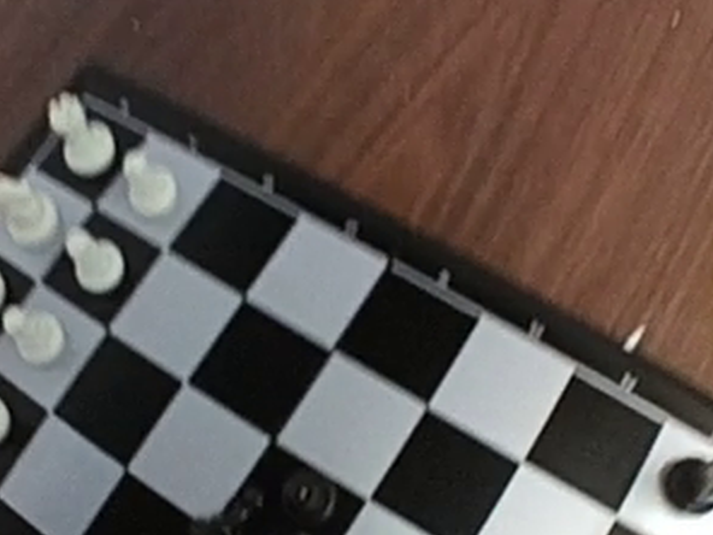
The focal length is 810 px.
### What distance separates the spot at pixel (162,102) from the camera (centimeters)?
27.6

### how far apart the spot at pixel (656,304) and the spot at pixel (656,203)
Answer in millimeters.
37

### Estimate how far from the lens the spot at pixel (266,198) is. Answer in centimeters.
25.8

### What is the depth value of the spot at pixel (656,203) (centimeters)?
26.5

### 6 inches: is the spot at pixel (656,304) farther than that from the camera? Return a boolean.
true

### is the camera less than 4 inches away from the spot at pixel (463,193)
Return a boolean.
false

